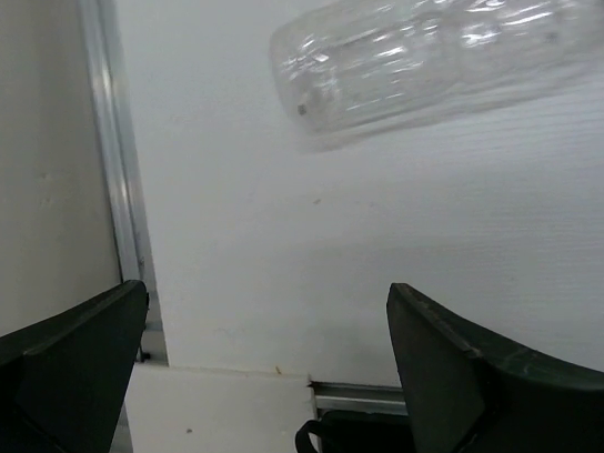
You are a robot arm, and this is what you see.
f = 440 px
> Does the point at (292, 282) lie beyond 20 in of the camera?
no
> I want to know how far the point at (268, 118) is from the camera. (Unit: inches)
approximately 12.2 in
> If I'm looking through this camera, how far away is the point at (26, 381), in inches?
approximately 3.1 in
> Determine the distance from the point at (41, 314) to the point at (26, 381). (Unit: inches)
approximately 13.4 in
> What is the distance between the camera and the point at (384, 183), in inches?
approximately 11.3 in
